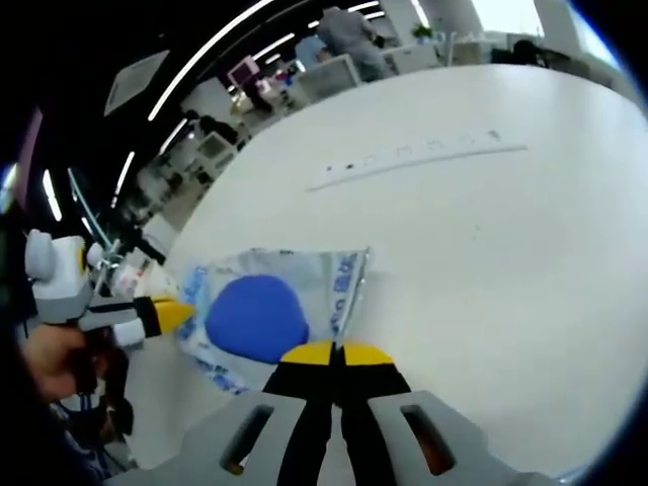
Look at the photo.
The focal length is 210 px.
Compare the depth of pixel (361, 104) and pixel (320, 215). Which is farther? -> Pixel (361, 104)
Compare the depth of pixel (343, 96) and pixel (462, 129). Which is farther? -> Pixel (343, 96)
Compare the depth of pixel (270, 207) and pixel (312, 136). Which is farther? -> Pixel (312, 136)
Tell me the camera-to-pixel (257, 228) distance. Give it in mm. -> 281 mm
